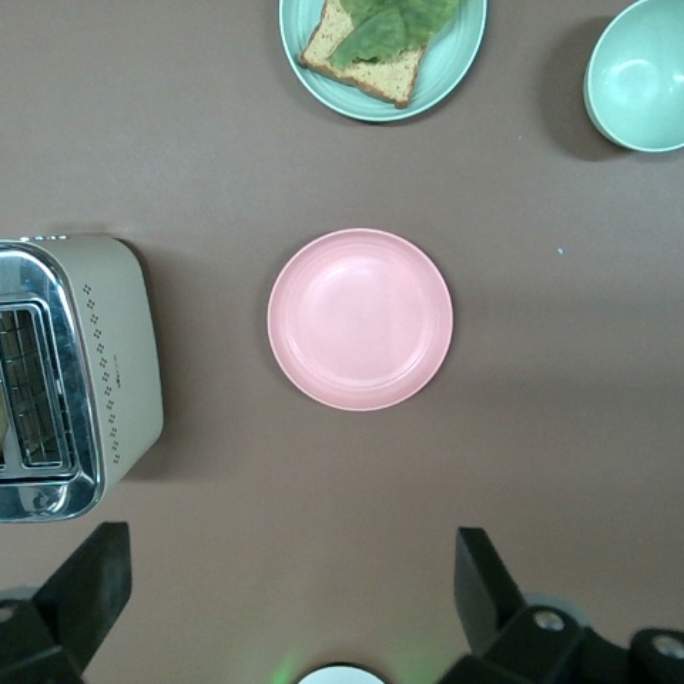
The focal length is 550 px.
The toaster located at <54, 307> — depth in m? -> Approx. 0.448 m.
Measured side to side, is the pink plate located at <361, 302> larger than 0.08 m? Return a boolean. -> True
